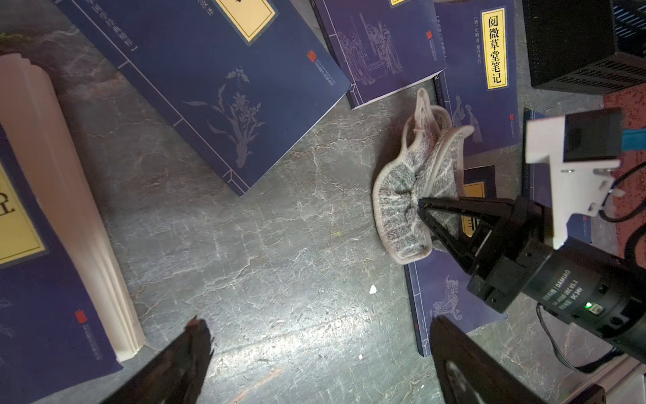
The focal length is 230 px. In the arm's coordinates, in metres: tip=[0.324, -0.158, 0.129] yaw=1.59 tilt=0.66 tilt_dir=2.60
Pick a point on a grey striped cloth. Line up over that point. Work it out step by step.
Grey striped cloth: at (402, 206)
Going straight down, the gripper lands at: (270, 270)
Gap right in the picture: about 0.135 m
Gap up in the picture: about 0.055 m
Picture right, in the arm's axes = (cos(yaw), sin(yaw)) = (cos(1.59), sin(1.59)) = (-0.019, 1.000)
Picture up, in the arm's axes = (-sin(yaw), cos(yaw)) = (-1.000, -0.019)
Move = gap right * picture right + gap up * picture up = 0.135 * (-0.019, 1.000) + 0.055 * (-1.000, -0.019) = (-0.058, 0.134) m
Goal = tip + move = (0.324, -0.158) + (-0.058, 0.134) = (0.266, -0.024) m
Distance to move = sqrt((-0.058)^2 + 0.134^2) = 0.146 m
Lined up before the move (within 0.02 m)? 0.146 >= 0.02, so no
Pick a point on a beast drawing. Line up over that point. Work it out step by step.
Beast drawing: at (450, 297)
Going straight down, the gripper lands at: (270, 270)
Gap right in the picture: about 0.212 m
Gap up in the picture: about -0.045 m
Picture right, in the arm's axes = (cos(yaw), sin(yaw)) = (cos(1.59), sin(1.59)) = (-0.019, 1.000)
Picture up, in the arm's axes = (-sin(yaw), cos(yaw)) = (-1.000, -0.019)
Move = gap right * picture right + gap up * picture up = 0.212 * (-0.019, 1.000) + (-0.045) * (-1.000, -0.019) = (0.041, 0.213) m
Goal = tip + move = (0.324, -0.158) + (0.041, 0.213) = (0.365, 0.055) m
Distance to move = sqrt(0.041^2 + 0.213^2) = 0.217 m
Lined up before the move (within 0.02 m)? 0.217 >= 0.02, so no
